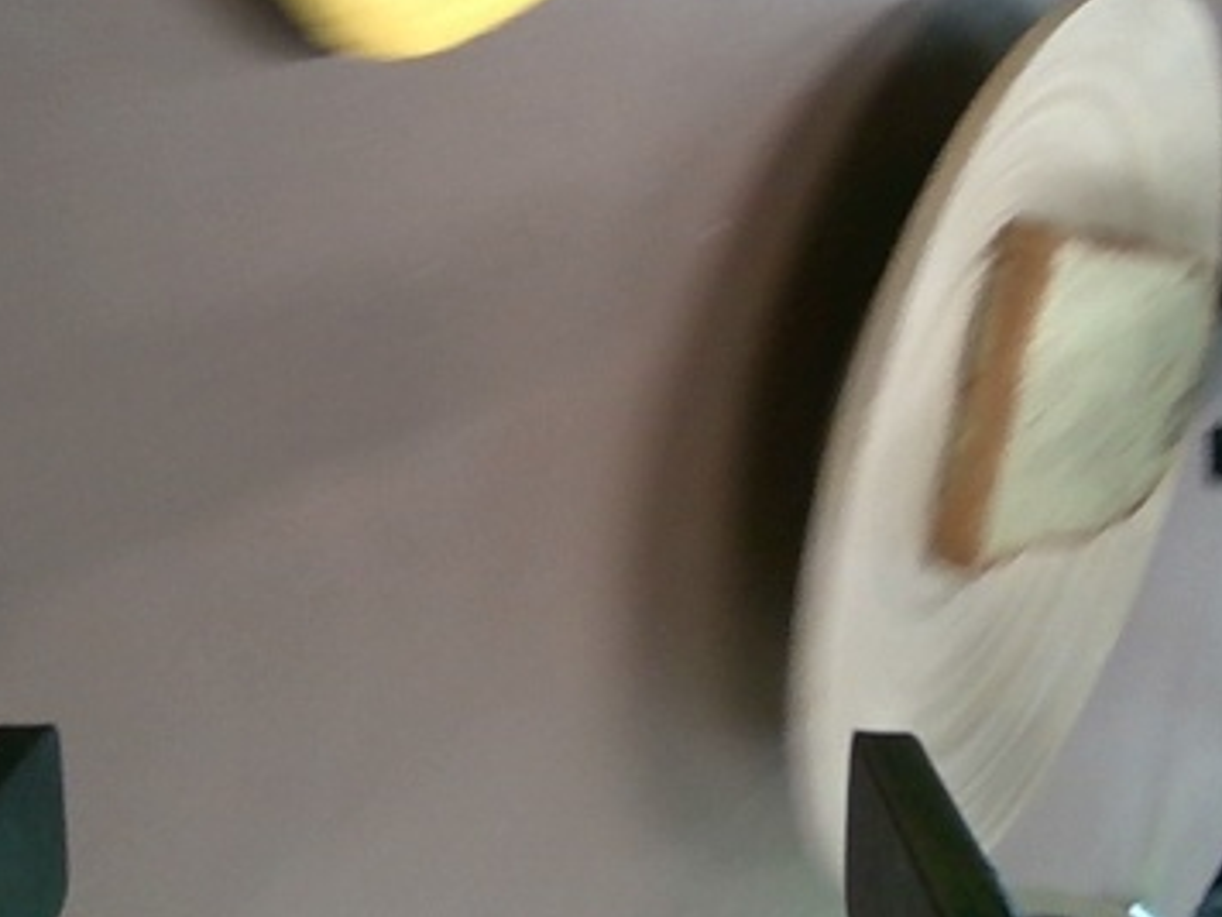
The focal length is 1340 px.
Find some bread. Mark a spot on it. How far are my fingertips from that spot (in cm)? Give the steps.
Where the fingertips would meet: pixel (456, 810), depth ≈ 16.4 cm
Bread: pixel (1089, 324), depth ≈ 45.9 cm
Forward = object depth - fingertip depth = 45.9 - 16.4 = 29.5 cm
Right of the fingertips ≈ 20.1 cm
Down from the fingertips ≈ -5.6 cm
Distance = sqrt(forward^2 + right^2 + down^2) = sqrt(29.5^2 + 20.1^2 + (-5.6)^2) = 36.1 cm
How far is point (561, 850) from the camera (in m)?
0.339
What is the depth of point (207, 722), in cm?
23.8
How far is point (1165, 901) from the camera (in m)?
1.043
